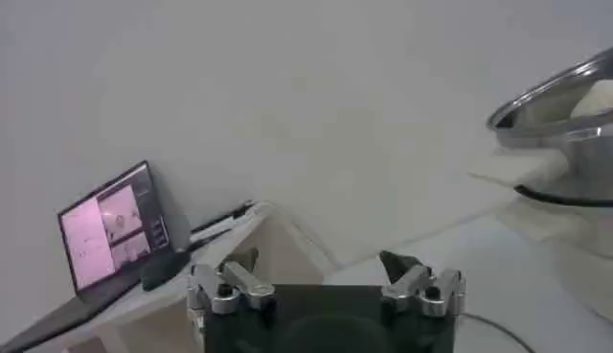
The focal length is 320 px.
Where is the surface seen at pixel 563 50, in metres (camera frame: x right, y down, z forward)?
(0.448, -0.228, 0.549)

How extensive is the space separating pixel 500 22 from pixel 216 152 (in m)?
0.644

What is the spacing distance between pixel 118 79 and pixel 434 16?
2.522 feet

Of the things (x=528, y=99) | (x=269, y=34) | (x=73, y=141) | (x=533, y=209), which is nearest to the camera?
(x=533, y=209)

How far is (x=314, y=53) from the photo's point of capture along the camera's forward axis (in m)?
0.669

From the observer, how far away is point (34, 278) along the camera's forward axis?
1029 millimetres

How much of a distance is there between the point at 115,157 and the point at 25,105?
34.4 centimetres

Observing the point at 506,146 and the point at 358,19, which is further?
the point at 358,19

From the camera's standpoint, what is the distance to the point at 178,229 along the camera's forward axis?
2.737 ft

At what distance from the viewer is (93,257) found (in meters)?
0.869

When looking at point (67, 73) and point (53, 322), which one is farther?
point (67, 73)

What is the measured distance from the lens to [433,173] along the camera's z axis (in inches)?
25.48

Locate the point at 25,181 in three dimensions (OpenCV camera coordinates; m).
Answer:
(-0.874, 0.003, 0.972)

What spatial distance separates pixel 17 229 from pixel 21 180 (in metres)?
0.169

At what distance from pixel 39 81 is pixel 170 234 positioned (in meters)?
0.599

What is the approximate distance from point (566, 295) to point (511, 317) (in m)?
0.065

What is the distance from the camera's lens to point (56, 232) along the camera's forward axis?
0.969m

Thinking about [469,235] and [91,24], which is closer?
[469,235]

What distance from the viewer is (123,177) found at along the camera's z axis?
85.3 centimetres

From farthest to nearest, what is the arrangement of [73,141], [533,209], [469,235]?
[73,141] > [469,235] > [533,209]

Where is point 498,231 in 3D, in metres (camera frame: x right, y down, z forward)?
(0.341, 0.091, 0.560)

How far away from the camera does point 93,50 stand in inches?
32.43

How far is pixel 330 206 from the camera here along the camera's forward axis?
71.5cm
